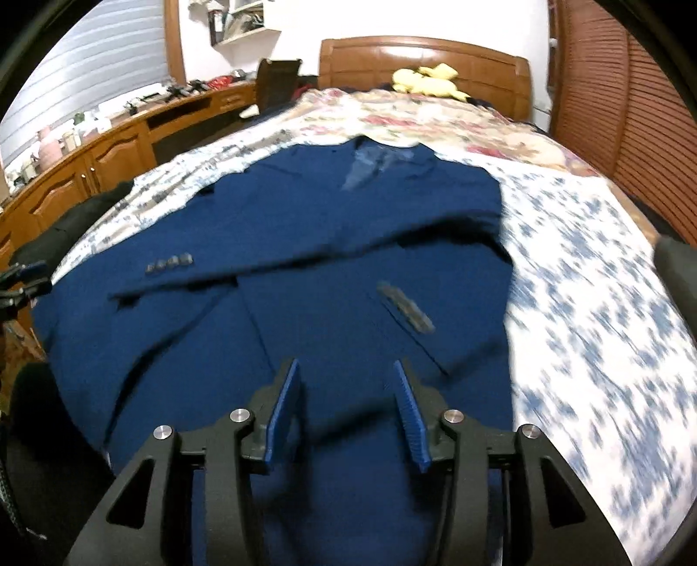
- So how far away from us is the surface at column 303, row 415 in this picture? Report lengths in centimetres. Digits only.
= 12.0
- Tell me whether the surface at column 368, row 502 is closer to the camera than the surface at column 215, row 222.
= Yep.
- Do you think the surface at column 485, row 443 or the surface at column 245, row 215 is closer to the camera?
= surface at column 485, row 443
